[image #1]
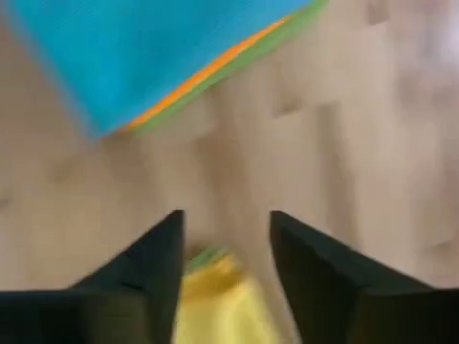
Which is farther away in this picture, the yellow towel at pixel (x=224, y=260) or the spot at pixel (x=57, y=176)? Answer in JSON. {"answer": "yellow towel at pixel (x=224, y=260)"}
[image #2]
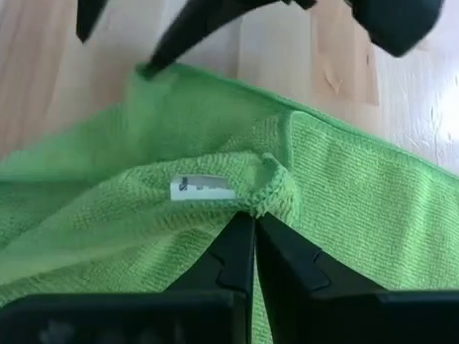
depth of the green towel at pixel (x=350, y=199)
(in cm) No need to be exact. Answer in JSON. {"answer_cm": 16}
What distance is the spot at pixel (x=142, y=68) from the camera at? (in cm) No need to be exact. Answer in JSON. {"answer_cm": 16}
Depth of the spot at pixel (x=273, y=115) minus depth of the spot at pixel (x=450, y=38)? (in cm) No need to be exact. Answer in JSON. {"answer_cm": -5}
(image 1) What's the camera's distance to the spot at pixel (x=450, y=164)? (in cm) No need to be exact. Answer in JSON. {"answer_cm": 25}
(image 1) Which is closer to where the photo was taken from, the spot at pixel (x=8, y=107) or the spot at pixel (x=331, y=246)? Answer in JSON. {"answer": "spot at pixel (x=331, y=246)"}
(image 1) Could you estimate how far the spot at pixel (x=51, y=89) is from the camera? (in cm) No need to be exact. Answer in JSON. {"answer_cm": 17}
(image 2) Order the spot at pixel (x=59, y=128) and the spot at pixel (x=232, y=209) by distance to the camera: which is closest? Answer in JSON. {"answer": "spot at pixel (x=232, y=209)"}
